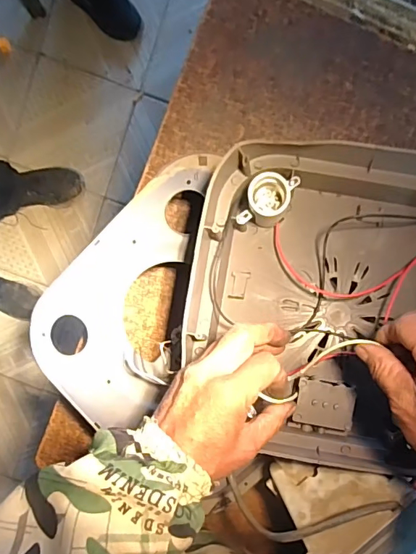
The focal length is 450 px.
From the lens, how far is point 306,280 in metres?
0.430

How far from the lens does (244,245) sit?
1.469 feet

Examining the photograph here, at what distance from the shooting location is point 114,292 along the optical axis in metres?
0.468

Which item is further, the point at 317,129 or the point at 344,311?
the point at 317,129

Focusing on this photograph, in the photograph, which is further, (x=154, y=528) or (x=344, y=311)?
(x=344, y=311)

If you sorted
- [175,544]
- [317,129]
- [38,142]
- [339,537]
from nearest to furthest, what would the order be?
[175,544] < [339,537] < [317,129] < [38,142]

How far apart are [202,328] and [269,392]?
9.4cm

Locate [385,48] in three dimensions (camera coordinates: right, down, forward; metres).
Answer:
(0.188, -0.227, 0.528)

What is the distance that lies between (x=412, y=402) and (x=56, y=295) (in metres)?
0.351

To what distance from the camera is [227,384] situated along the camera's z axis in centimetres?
30.5

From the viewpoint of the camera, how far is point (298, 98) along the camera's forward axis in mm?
531

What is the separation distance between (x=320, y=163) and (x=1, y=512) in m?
0.380

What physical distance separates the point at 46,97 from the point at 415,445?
139.2 centimetres

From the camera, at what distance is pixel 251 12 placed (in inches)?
21.53

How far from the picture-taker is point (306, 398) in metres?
0.387

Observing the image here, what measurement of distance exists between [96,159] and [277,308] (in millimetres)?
1072

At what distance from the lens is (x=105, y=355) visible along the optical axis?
460 mm

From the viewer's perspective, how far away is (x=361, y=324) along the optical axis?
1.368ft

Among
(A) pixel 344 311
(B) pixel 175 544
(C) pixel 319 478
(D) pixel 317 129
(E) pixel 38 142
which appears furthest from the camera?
(E) pixel 38 142

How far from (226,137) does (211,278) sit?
191 millimetres

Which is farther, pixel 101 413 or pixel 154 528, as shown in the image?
pixel 101 413

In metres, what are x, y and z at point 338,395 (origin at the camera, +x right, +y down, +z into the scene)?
(0.117, 0.107, 0.384)

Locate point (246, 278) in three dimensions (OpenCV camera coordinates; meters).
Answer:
(0.038, 0.006, 0.441)
